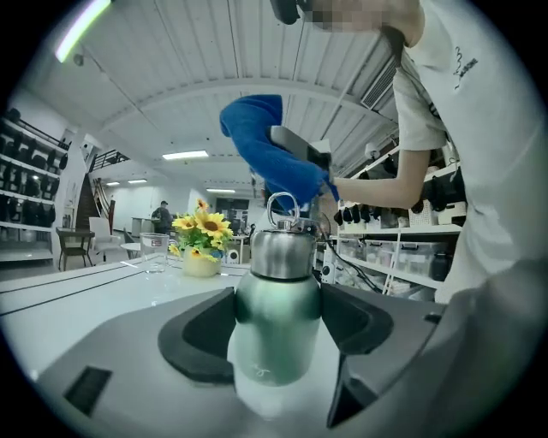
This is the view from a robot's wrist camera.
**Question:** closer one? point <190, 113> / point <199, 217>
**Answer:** point <199, 217>

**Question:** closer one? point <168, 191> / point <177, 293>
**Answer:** point <177, 293>

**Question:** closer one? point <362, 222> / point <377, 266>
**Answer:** point <377, 266>

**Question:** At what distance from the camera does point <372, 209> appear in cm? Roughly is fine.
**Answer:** 140 cm

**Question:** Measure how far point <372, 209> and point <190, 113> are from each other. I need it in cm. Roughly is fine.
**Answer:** 322 cm

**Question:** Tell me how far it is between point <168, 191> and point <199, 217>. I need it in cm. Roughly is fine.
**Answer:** 516 cm

